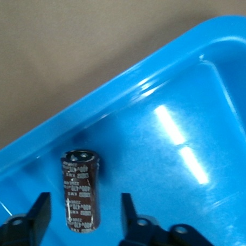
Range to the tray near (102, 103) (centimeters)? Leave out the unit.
13.1
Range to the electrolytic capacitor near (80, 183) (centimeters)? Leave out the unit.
15.1
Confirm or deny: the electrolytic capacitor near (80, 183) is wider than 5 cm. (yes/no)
no
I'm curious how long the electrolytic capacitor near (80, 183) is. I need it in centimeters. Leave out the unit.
6.8
